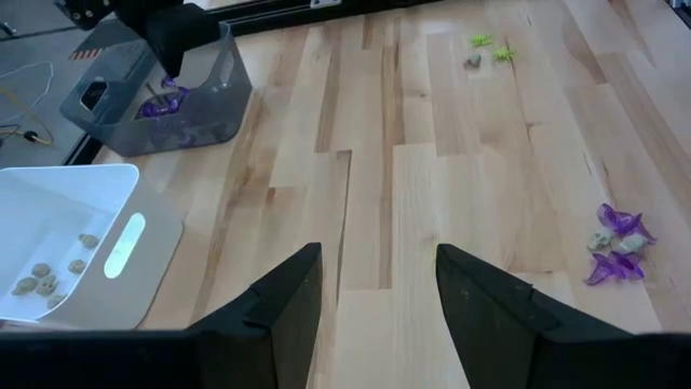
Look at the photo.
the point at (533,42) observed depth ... 410 millimeters
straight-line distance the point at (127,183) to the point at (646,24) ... 574 millimeters
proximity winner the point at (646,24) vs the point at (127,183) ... the point at (127,183)
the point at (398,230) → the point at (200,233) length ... 200 millimeters
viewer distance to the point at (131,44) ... 501 millimeters
